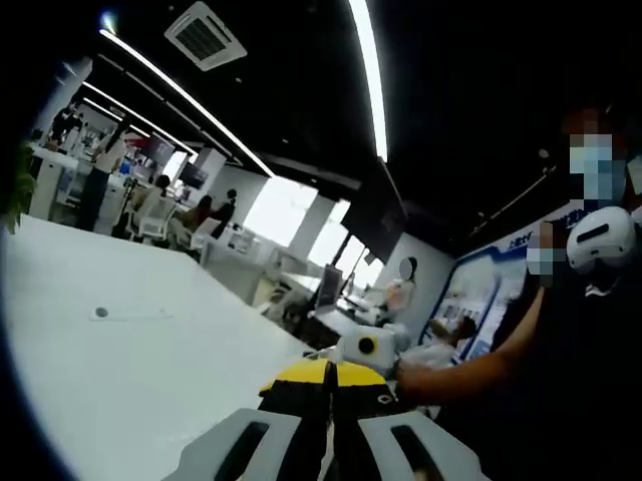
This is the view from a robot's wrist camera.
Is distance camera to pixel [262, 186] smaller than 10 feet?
no

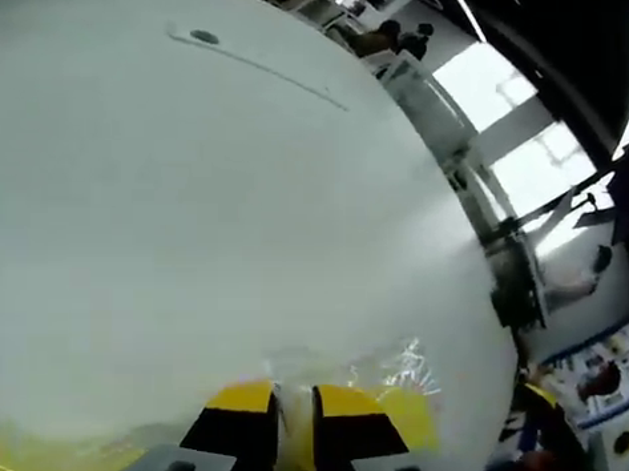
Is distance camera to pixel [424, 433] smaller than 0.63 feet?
yes

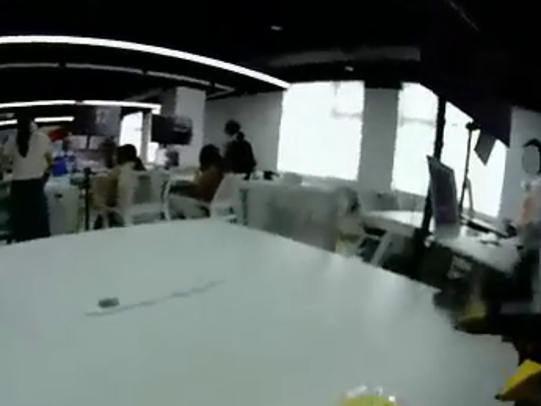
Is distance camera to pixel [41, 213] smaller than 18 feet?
yes

